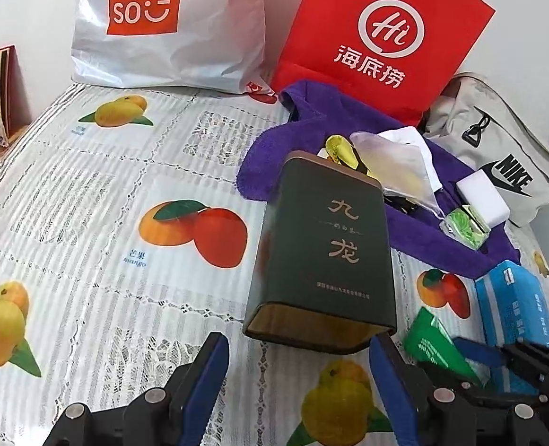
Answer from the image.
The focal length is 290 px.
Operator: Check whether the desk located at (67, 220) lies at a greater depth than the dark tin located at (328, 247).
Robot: yes
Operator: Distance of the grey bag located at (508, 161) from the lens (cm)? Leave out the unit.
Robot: 36.8
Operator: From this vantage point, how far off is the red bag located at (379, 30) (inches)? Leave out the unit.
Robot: 11.5
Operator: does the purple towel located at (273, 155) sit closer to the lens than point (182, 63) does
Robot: yes
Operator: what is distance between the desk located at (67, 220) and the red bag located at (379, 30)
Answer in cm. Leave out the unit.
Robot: 38.7
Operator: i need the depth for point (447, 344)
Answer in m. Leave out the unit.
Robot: 0.198
